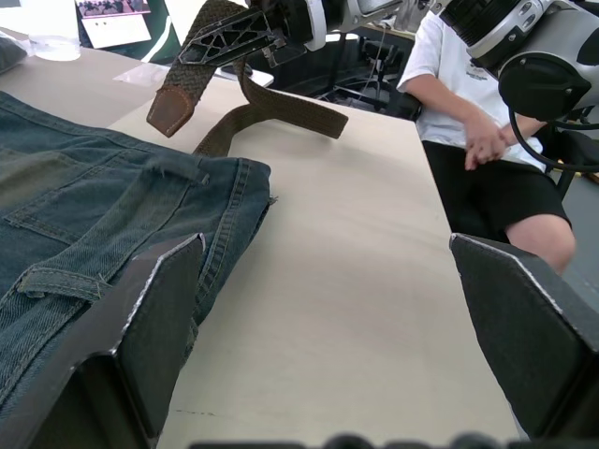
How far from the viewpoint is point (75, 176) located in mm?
302

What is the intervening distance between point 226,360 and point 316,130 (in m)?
0.342

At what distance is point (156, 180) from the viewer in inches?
11.64

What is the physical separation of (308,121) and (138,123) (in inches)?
7.98

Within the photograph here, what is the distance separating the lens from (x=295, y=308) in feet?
0.795

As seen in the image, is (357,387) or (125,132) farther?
(125,132)

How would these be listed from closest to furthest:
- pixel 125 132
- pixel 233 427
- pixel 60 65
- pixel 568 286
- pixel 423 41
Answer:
pixel 568 286 → pixel 233 427 → pixel 125 132 → pixel 60 65 → pixel 423 41

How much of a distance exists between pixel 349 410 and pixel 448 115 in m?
0.935

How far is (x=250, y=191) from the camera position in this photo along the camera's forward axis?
298mm

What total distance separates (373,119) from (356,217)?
1.027 ft

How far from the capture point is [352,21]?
0.923ft

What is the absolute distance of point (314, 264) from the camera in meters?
0.281

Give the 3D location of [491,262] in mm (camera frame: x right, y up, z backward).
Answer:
(44, -9, -83)

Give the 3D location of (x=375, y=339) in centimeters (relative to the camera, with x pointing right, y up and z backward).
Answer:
(4.8, -7.2, -23.3)

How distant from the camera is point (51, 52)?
573mm

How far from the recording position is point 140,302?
0.212 ft

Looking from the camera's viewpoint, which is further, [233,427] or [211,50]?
[211,50]

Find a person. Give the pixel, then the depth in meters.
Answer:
(468, 104), 0.933 meters
